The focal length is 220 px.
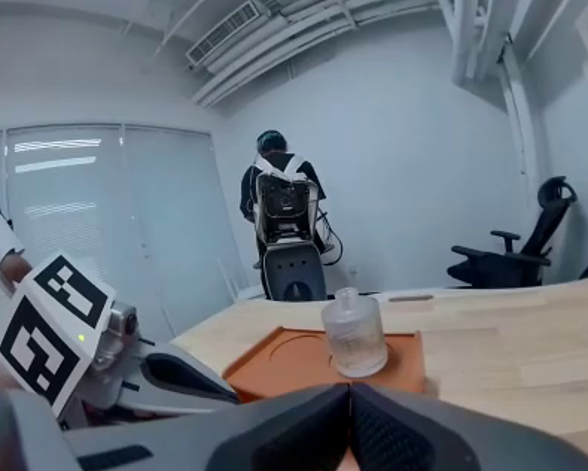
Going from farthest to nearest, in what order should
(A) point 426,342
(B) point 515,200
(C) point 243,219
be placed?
(C) point 243,219 > (B) point 515,200 > (A) point 426,342

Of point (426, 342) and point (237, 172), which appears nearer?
point (426, 342)

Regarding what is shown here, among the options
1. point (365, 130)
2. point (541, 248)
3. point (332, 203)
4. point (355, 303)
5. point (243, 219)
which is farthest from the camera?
point (243, 219)

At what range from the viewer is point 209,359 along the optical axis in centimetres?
48.2

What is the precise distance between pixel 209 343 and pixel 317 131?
2169 millimetres

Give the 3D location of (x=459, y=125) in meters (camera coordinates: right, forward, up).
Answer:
(1.309, 1.506, 0.983)

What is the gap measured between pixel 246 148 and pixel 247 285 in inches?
65.38

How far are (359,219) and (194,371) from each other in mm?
2085

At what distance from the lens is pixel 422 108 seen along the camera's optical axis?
166.1 centimetres

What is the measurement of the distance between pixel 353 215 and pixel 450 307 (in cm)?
179.7

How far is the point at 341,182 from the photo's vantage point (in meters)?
2.161

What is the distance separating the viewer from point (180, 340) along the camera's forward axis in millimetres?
647

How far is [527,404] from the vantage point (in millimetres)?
121

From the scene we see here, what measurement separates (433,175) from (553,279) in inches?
49.82

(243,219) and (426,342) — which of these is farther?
(243,219)

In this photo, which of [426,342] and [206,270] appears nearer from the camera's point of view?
[426,342]

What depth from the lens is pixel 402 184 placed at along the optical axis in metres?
1.845

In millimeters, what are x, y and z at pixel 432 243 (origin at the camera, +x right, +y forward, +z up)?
(1216, 1755, -44)

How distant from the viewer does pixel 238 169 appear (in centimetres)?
281.1

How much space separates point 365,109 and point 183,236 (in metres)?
2.160

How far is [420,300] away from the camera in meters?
0.484

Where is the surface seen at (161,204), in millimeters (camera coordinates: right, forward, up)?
(-1323, 2220, 325)

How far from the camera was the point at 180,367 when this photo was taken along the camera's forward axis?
17.7 centimetres
